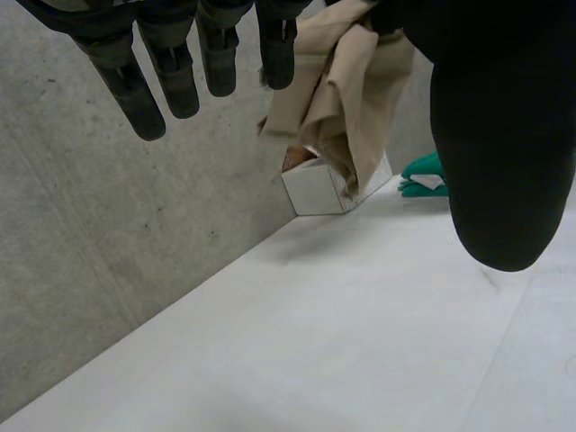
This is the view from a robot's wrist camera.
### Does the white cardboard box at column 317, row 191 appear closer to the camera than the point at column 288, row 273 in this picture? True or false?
False.

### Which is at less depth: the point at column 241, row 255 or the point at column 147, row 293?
The point at column 147, row 293.

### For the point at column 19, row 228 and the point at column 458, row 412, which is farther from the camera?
The point at column 19, row 228.

